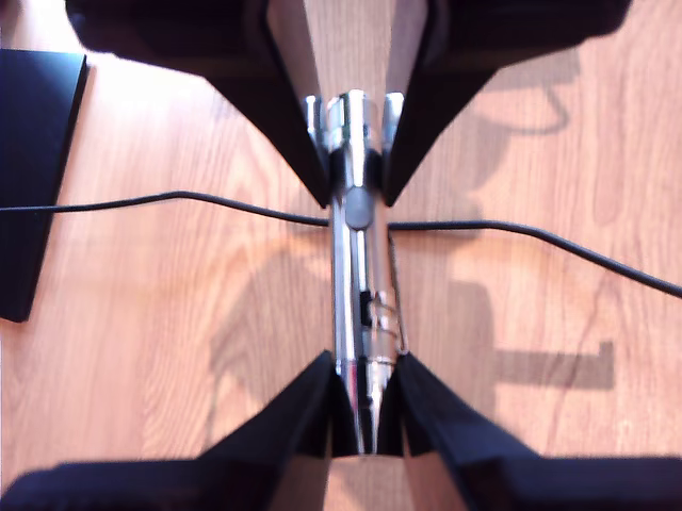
(1) Could you estimate how far the point at (240, 474) is from the camera?
Solution: around 2.4 in
(2) Is the point at (20, 272) farther from the camera than the point at (348, 412)?
Solution: yes
(3) Pick the nearer of the point at (115, 303) and the point at (412, 196).
Solution: the point at (412, 196)
(4) Can you tell me which is farther away, the point at (442, 391) or the point at (63, 315)?
Solution: the point at (63, 315)
